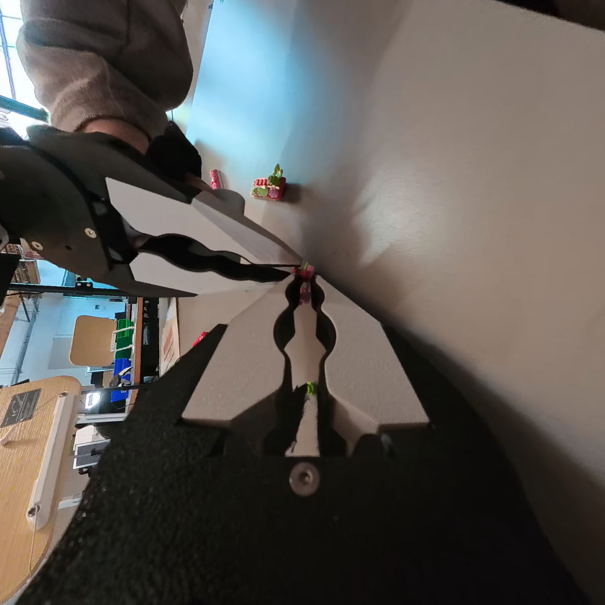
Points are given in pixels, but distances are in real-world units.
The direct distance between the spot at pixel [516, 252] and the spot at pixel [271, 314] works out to 8.3 cm.
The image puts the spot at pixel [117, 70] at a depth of 15.1 cm.
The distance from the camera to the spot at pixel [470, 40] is 9.2 cm.
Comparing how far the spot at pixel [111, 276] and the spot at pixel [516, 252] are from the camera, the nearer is the spot at pixel [516, 252].
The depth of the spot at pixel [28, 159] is 11.5 cm.
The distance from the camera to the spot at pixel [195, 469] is 5.1 cm.
